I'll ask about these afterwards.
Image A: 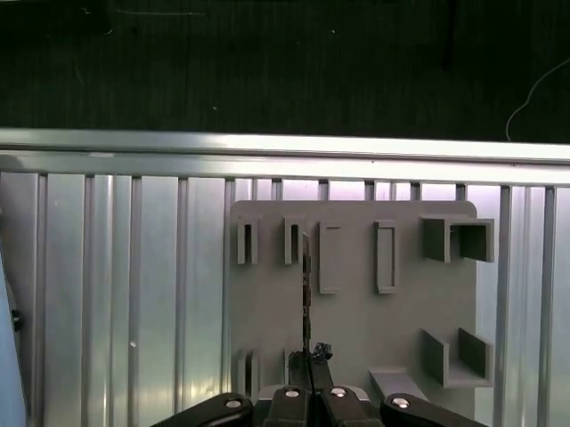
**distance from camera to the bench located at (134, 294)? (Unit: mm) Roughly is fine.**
298 mm, roughly.

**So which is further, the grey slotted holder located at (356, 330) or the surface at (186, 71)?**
That would be the surface at (186, 71).

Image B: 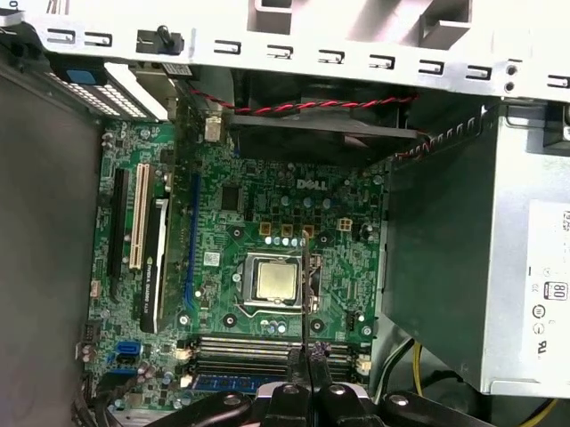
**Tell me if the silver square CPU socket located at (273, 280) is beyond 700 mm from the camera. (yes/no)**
No.

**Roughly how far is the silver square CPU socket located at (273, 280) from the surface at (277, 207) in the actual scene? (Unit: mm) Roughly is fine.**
It's about 62 mm.

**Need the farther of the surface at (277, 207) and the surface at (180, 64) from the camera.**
The more distant is the surface at (277, 207).

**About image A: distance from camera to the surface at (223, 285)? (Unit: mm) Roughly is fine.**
300 mm, roughly.

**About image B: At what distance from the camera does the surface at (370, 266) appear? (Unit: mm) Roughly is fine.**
308 mm from the camera.

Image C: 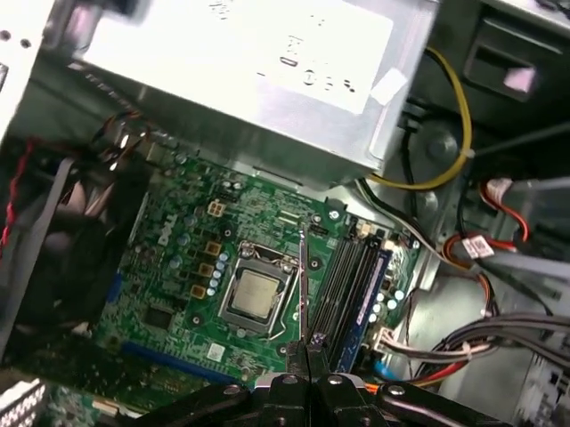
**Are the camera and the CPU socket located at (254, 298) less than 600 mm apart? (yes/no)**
Yes.

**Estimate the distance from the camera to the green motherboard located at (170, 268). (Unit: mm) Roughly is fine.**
About 283 mm from the camera.

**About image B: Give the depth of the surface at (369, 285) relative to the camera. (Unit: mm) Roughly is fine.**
Maybe 307 mm.

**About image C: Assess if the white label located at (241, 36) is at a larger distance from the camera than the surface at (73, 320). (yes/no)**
No.

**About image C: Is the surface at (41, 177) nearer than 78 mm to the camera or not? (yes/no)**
No.

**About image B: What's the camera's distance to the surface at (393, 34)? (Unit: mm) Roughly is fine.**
Around 321 mm.

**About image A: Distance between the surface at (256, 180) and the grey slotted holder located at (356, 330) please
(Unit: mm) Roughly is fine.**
I'd say 152 mm.

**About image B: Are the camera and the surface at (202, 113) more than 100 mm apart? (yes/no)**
Yes.

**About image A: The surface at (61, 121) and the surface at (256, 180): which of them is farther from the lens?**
That would be the surface at (61, 121).

